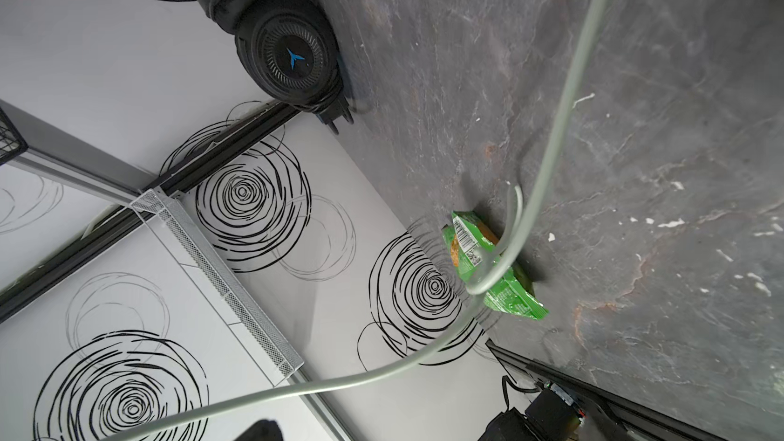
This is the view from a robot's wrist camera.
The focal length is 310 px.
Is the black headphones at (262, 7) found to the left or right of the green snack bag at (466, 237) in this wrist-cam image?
left

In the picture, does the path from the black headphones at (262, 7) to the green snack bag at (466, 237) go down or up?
down

